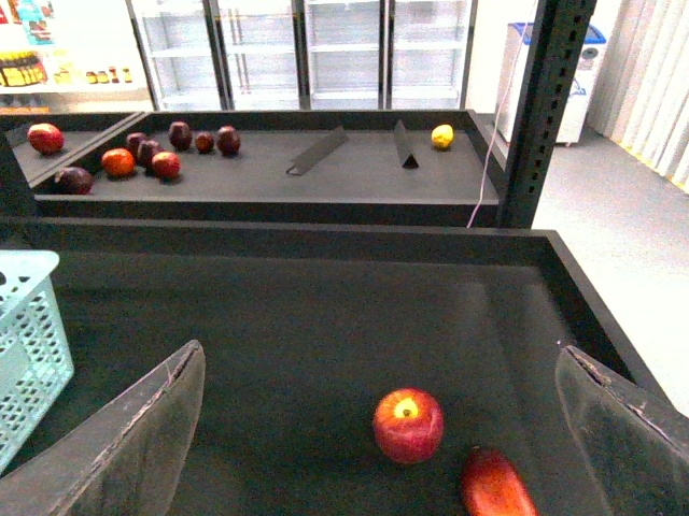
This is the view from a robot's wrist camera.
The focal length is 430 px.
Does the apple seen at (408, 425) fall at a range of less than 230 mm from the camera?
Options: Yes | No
No
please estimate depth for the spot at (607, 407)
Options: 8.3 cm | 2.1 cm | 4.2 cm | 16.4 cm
8.3 cm
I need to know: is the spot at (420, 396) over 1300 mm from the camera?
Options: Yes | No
No
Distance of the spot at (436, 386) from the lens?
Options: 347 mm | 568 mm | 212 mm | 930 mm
568 mm
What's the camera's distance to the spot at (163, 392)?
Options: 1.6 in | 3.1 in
3.1 in
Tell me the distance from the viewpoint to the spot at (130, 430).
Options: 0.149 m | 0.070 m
0.070 m
